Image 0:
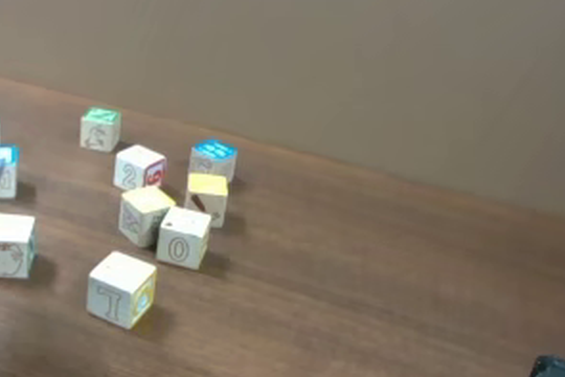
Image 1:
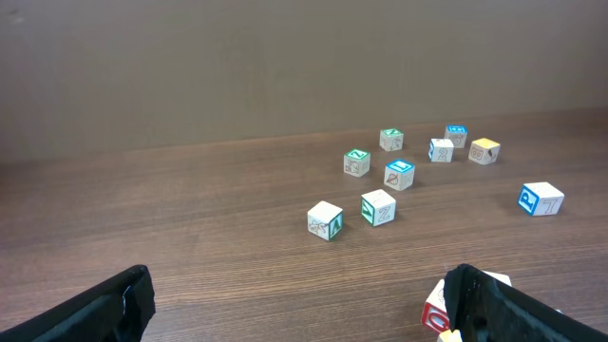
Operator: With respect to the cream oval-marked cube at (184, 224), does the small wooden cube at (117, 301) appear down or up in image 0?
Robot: down
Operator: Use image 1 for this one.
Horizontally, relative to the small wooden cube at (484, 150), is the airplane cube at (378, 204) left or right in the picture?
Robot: left
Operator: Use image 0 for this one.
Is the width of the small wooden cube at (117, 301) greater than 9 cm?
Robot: No
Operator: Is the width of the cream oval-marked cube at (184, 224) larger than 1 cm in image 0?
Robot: Yes
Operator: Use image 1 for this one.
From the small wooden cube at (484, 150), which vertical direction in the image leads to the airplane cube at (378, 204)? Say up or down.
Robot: down
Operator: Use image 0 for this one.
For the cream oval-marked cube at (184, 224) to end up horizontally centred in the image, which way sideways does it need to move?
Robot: right
